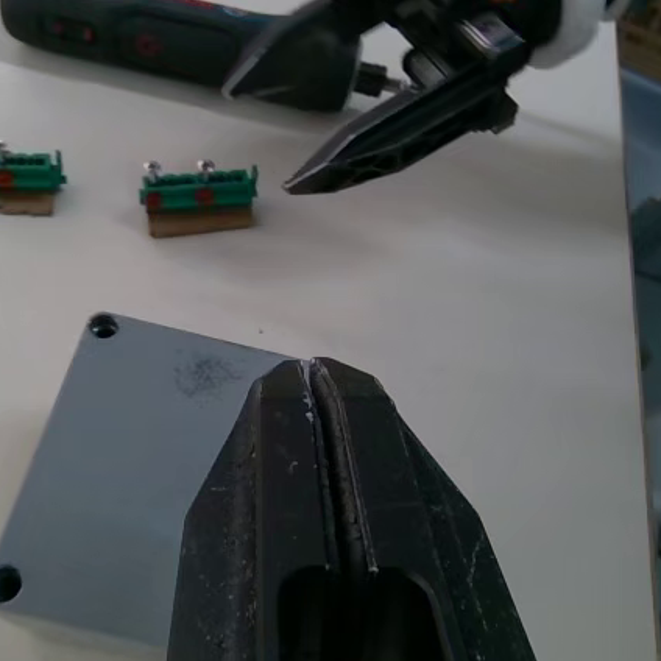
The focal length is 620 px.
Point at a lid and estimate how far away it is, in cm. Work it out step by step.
Location: (158, 490)
Opposite edges: (70, 627), (189, 332)
Apparent size = √((189 − 70)² + (627 − 332)²) = 318 px
True size ≈ 7.4 cm
Depth = focal length × true size / apparent size = 620 × 7.4 / 318 = 14.4 cm
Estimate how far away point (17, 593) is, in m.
0.132
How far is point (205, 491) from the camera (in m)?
0.070
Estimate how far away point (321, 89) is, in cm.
27.7
